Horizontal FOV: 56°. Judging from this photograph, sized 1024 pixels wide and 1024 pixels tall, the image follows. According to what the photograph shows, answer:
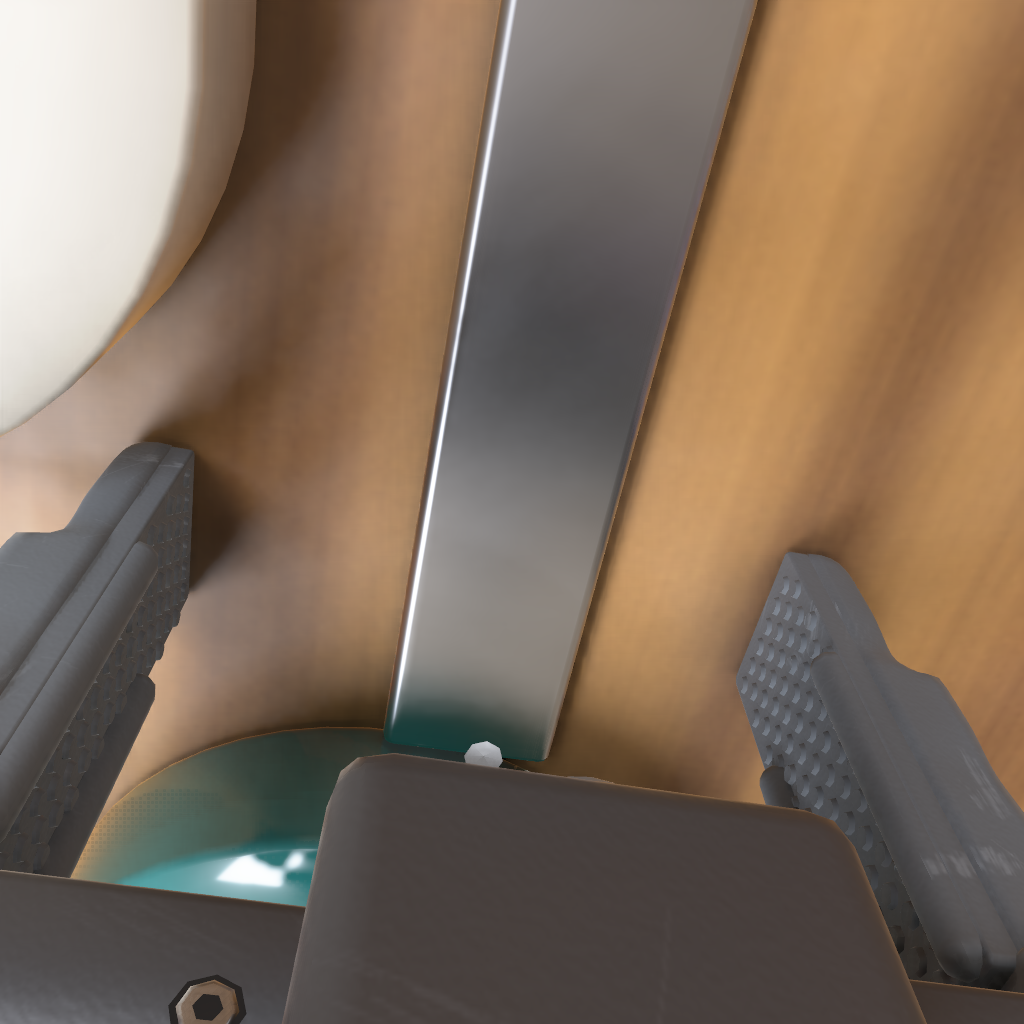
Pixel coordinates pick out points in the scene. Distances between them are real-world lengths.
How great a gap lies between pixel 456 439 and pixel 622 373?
0.026m

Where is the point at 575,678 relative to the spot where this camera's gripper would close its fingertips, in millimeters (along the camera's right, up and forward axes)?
(16, -20, 12)

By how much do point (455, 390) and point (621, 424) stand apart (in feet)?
0.080

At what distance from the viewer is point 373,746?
168 millimetres

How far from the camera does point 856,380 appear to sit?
0.467 feet

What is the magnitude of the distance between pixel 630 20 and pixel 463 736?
0.373ft

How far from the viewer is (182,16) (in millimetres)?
92

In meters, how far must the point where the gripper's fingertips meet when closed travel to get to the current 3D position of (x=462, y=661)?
0.015

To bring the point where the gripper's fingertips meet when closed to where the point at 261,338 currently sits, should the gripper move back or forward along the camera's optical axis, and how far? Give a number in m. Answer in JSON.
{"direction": "back", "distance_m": 0.020}

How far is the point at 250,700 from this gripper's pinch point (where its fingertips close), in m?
0.050

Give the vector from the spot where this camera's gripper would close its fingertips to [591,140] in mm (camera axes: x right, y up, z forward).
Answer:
(14, 56, -39)

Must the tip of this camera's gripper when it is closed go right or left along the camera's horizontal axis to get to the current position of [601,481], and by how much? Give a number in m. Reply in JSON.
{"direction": "right", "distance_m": 0.018}

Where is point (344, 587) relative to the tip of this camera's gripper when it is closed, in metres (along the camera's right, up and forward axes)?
(-0.024, -0.003, 0.001)

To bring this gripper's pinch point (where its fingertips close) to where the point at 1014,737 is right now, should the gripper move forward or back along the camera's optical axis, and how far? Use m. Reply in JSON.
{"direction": "forward", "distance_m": 0.020}

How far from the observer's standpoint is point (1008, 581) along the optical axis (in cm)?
16.1

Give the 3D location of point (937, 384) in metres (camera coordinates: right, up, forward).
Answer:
(0.064, 0.019, 0.143)

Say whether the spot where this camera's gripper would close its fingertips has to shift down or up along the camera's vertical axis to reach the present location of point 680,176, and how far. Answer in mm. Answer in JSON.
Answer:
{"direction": "up", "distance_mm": 53}

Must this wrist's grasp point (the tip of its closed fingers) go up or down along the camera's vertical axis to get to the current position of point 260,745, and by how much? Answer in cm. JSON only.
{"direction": "down", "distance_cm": 3.2}

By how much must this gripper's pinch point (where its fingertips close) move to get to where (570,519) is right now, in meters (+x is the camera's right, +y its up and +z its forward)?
(0.013, 0.009, -0.013)

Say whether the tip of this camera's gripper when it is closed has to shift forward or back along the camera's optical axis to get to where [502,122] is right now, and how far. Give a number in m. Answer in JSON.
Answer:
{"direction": "back", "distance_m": 0.041}
